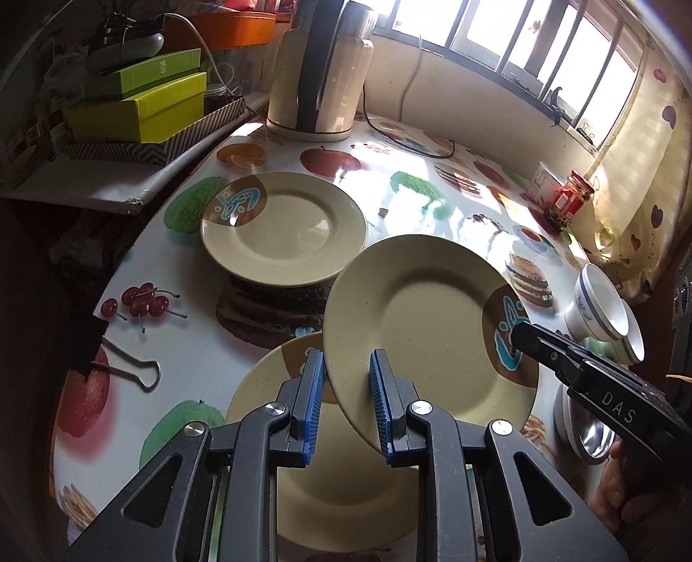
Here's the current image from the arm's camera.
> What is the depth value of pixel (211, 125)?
32.0 centimetres
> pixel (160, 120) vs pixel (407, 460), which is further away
pixel (160, 120)
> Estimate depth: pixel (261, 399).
13.8 centimetres
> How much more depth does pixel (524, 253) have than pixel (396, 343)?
18.2 centimetres
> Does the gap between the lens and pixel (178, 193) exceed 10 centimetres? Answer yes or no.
yes
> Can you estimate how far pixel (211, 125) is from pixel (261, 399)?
40.3 centimetres
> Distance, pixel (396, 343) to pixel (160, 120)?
40.4 centimetres
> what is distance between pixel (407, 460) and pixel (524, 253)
37.2 centimetres
